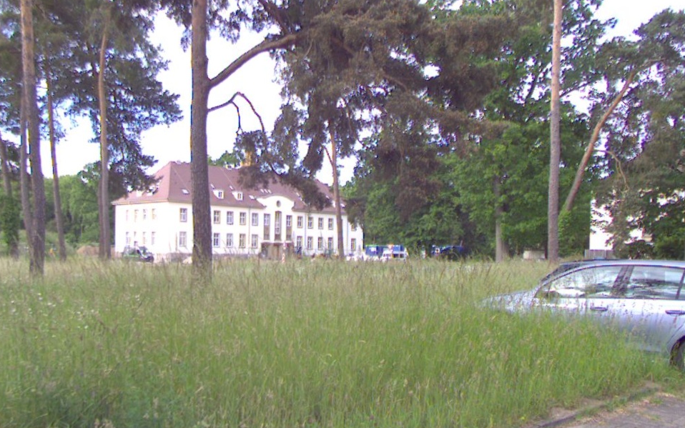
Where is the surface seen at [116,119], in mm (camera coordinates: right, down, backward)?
(-16753, -6730, -51341)

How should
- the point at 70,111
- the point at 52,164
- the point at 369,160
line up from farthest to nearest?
the point at 70,111, the point at 52,164, the point at 369,160

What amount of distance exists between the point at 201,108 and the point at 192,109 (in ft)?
0.66

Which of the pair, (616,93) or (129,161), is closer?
(129,161)

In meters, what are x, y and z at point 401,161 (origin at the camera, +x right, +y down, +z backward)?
(1.08, -0.95, -13.80)

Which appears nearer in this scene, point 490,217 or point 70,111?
point 70,111

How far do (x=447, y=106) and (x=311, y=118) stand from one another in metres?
4.70

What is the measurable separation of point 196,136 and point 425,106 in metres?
5.64

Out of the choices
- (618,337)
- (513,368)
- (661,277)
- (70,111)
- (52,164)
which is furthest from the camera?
(70,111)

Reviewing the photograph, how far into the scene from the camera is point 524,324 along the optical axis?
268 inches

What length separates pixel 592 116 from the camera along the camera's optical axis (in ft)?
192

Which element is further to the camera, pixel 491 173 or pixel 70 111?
pixel 491 173

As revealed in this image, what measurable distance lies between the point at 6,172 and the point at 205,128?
45.2 meters

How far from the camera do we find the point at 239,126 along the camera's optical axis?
1576cm

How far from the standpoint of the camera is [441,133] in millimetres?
12402

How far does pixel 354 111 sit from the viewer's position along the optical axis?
16.1 m

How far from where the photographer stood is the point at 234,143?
15.9 m

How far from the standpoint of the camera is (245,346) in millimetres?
4980

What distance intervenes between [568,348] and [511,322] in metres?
0.63

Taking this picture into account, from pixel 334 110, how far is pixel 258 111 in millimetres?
1669

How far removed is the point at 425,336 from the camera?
5927 millimetres

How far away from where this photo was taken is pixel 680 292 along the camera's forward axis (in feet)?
30.2

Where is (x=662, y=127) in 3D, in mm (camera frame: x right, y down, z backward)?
(22790, -5905, -54900)
